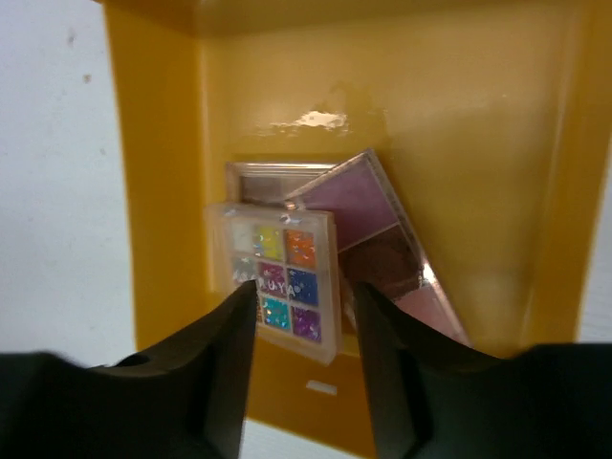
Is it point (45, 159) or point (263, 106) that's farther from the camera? point (45, 159)
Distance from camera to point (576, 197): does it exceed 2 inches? Yep
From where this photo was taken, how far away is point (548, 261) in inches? 6.2
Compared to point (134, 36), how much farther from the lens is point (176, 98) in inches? 1.1
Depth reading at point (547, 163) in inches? 6.1
